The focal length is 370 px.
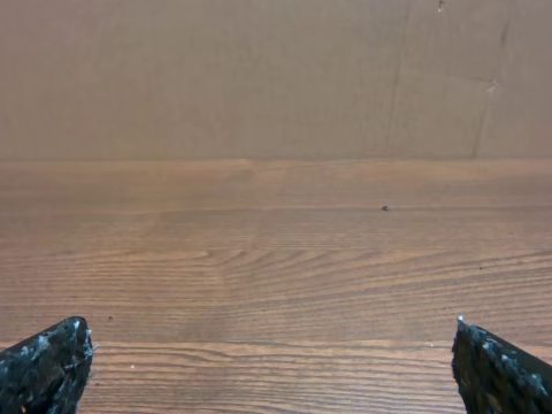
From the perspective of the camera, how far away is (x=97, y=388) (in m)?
0.269

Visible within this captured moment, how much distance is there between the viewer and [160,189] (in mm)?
537

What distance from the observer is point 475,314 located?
1.055 feet

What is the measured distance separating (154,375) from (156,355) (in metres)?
0.018

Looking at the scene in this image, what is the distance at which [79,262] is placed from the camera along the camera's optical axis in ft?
1.296

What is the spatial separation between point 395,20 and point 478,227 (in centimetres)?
30.9

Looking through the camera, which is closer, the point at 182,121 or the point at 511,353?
the point at 511,353

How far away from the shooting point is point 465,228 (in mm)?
436

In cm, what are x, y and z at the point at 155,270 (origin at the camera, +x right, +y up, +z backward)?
(-12.2, -6.5, -38.1)

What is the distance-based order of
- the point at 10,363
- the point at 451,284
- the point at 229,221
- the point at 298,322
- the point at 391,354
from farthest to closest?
the point at 229,221 > the point at 451,284 > the point at 298,322 > the point at 391,354 > the point at 10,363

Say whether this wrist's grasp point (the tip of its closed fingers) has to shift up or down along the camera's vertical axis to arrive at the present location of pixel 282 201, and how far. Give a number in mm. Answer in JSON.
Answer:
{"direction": "up", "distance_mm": 41}

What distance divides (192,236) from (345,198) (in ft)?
0.679

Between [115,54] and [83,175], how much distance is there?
191 millimetres

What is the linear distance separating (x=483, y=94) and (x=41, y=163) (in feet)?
2.378

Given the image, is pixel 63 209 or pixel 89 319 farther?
pixel 63 209

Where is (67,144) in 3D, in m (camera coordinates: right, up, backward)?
(-0.353, 0.106, -0.631)

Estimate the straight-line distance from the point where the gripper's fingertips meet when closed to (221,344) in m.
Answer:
0.223

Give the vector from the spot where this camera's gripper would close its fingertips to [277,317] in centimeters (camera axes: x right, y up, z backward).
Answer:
(0.2, -6.2, -22.8)

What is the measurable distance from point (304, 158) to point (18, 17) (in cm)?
46.9

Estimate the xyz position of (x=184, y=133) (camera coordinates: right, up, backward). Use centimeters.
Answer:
(-15.0, 12.0, -61.5)

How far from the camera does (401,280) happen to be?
36.1 cm

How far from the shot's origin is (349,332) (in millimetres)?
307

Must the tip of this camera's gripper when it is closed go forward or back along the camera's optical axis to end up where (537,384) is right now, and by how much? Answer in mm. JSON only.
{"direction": "back", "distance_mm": 29}

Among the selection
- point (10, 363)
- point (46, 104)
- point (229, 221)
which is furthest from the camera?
point (46, 104)

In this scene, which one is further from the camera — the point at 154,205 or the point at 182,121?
the point at 182,121

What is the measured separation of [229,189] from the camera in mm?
533

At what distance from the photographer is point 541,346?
29.1 cm
